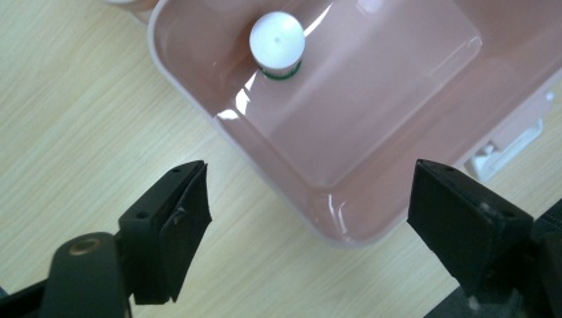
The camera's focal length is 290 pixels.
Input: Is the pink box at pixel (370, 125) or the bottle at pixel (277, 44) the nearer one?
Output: the bottle
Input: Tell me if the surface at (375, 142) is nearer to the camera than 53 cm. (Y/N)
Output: Y
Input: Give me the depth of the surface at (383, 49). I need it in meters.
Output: ~0.257 m
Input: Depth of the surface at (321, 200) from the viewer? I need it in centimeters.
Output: ~26.8 cm
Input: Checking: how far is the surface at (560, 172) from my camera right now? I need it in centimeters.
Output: ~26.4 cm
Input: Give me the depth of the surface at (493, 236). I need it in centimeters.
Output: ~6.3 cm
